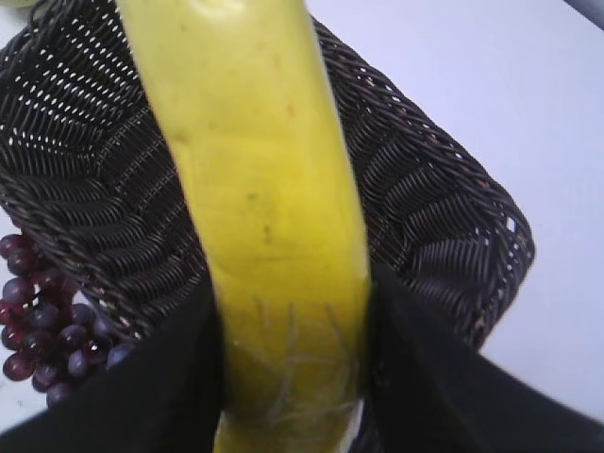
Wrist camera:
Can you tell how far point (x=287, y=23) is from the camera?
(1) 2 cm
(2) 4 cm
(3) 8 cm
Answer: 3
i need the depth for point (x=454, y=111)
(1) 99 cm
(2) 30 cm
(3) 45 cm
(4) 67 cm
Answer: 2
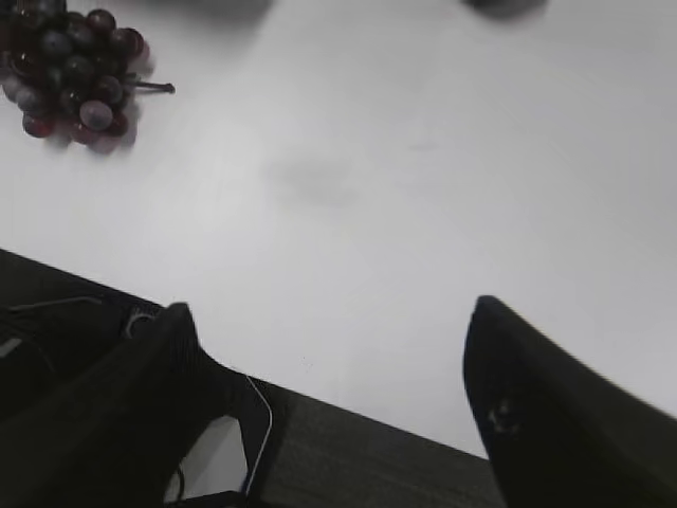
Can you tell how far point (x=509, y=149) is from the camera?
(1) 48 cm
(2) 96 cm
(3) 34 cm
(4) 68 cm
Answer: 3
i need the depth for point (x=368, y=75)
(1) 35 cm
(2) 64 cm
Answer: 1
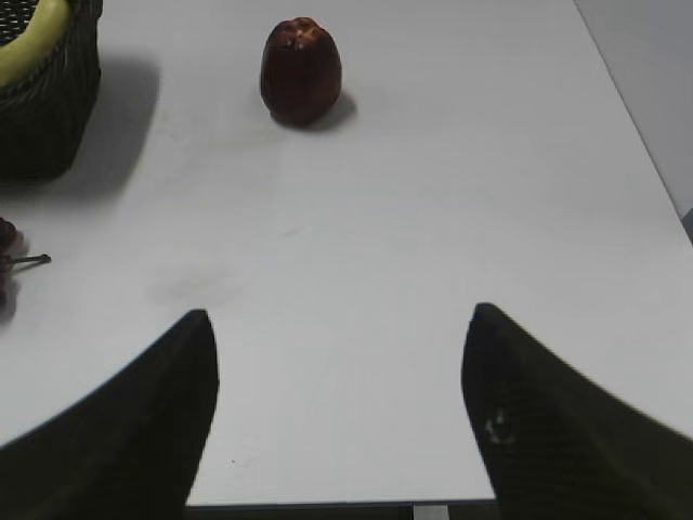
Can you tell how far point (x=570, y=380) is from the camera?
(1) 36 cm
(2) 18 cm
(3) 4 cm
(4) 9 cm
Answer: 4
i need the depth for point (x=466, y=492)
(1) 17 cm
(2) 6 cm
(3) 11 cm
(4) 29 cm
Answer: 4
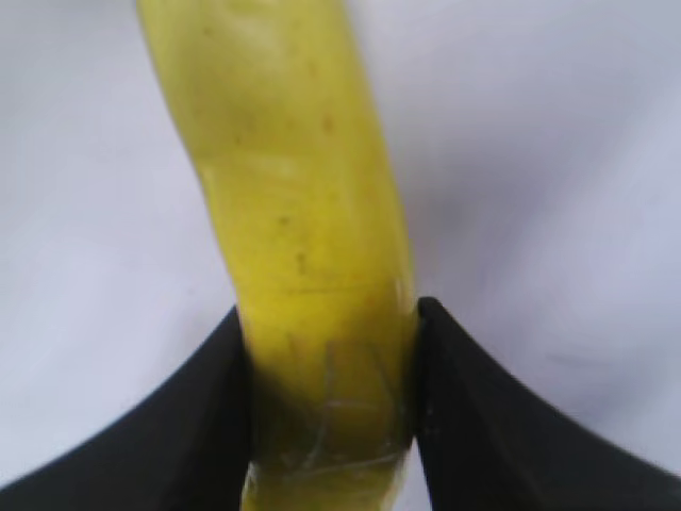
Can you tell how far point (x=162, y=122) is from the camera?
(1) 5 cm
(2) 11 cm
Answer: 2
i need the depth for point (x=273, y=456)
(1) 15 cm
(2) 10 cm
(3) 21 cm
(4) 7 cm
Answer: 2
